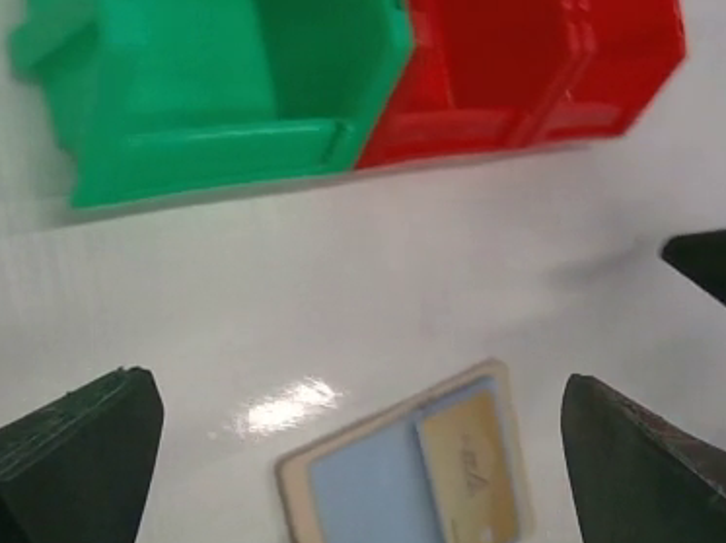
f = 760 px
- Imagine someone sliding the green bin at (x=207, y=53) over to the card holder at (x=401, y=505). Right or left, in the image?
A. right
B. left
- A.
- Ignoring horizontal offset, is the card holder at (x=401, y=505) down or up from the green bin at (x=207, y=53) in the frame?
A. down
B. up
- A.
